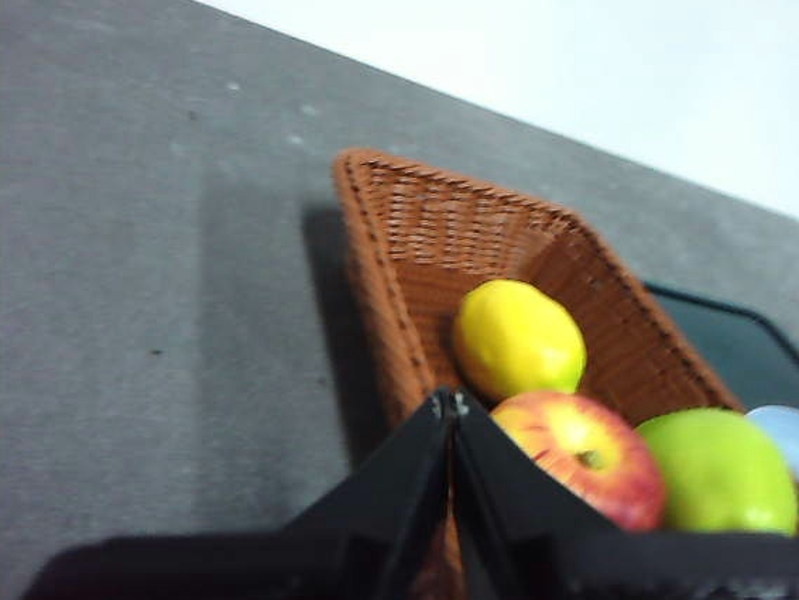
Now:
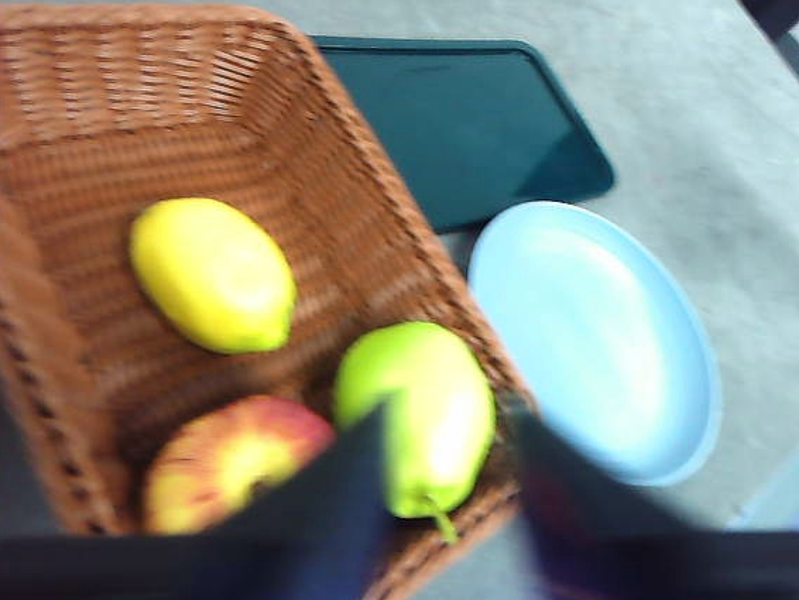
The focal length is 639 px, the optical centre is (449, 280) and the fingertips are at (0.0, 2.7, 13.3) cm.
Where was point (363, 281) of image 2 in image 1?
[631, 409]
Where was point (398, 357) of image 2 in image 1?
[698, 421]
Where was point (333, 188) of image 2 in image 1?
[607, 332]
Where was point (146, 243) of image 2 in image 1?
[476, 302]
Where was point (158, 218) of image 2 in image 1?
[488, 287]
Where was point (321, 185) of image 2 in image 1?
[594, 331]
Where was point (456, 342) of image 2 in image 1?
[755, 428]
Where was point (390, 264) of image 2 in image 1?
[662, 391]
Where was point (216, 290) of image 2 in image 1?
[530, 333]
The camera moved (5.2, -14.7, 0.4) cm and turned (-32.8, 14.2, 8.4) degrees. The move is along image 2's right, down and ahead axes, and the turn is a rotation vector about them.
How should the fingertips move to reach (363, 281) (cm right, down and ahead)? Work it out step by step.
In image 1: (631, 409)
Lens distortion: small
With the camera's turn undone = (631, 409) rotated by (32.8, -14.2, -8.4) degrees = (459, 14)
Parallax in y = 14 - 281 = -267 px
Pixels from centre = 14 - 280 = -266 px
Depth = (focal length × move down - pixels from centre × move ahead) / parallax = (639 × (-14.7) - (-266) × 0.4) / (-267) = (-9393.3 - (-106.4)) / (-267) = -9286.9 / (-267) = 34.8 cm
Right of the camera = (x - centre x) × depth / focal length = (363 - 449) × 34.8 / 639 = -4.7 cm
Down from the camera = (y - centre y) × depth / focal length = (281 - 280) × 34.8 / 639 = 0.1 cm
From the fingertips = (right, down, depth) - fingertips = (-4.7, 0.1, 34.8) - (0.0, 2.7, 13.3) = (-4.7, -2.6, 21.5) cm
Would closing now pinch that exact spot? no
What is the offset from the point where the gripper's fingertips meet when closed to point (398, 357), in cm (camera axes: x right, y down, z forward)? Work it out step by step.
In image 1: (698, 421)
Lens distortion: small
With the camera's turn undone = (698, 421) rotated by (32.8, -14.2, -8.4) degrees = (523, 18)
Parallax in y = 18 - 357 = -339 px
Pixels from centre = 18 - 280 = -262 px
Depth = (focal length × move down - pixels from centre × move ahead) / parallax = (639 × (-14.7) - (-262) × 0.4) / (-339) = (-9393.3 - (-104.8)) / (-339) = -9288.5 / (-339) = 27.4 cm
Right of the camera = (x - centre x) × depth / focal length = (398 - 449) × 27.4 / 639 = -2.2 cm
Down from the camera = (y - centre y) × depth / focal length = (357 - 280) × 27.4 / 639 = 3.3 cm
From the fingertips = (right, down, depth) - fingertips = (-2.2, 3.3, 27.4) - (0.0, 2.7, 13.3) = (-2.2, 0.6, 14.1) cm
Would closing now pinch that exact spot? no
